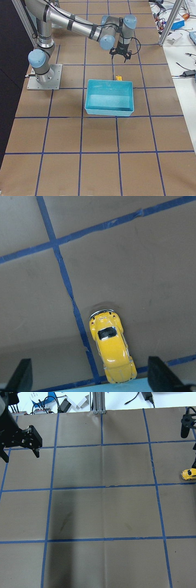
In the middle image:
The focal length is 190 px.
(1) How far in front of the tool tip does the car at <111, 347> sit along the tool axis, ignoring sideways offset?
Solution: 4 inches
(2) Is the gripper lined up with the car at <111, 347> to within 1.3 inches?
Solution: No
